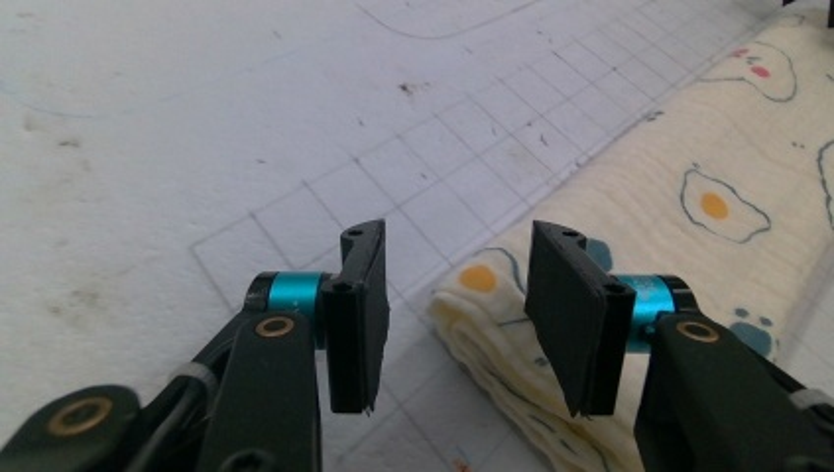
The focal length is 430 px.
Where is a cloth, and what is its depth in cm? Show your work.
Position in the image: (699, 203)
Endpoints: (610, 148), (774, 355)
Apparent size = sqrt((774 - 610)**2 + (355 - 148)**2) = 264 px
True size ~ 8.1 cm
Depth = focal length * true size / apparent size = 430 * 8.1 / 264 = 13.2 cm
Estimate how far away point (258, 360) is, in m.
0.061
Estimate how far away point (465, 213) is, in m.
0.146
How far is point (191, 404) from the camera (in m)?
0.060
